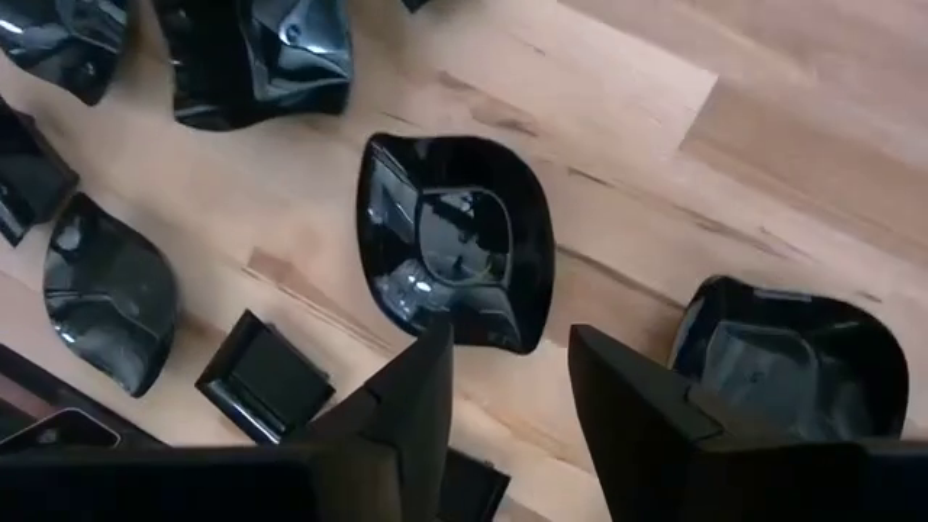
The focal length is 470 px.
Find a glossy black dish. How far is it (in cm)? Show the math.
Location: (456, 234)
Edges: (356, 228), (555, 252)
Size in the image = sqrt((555 - 356)^2 + (252 - 228)^2) = 200 px
Actual size ≈ 8.5 cm
Distance = focal length * actual size / size in the image = 470 * 8.5 / 200 = 20.0 cm
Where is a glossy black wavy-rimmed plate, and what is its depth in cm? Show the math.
Location: (263, 60)
Edges: (174, 65), (353, 65)
Size in the image = 353 - 174 = 179 px
Actual size ≈ 8.0 cm
Distance = focal length * actual size / size in the image = 470 * 8.0 / 179 = 21.0 cm
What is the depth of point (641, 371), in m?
0.08
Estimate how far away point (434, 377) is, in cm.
7.8
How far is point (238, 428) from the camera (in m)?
0.28
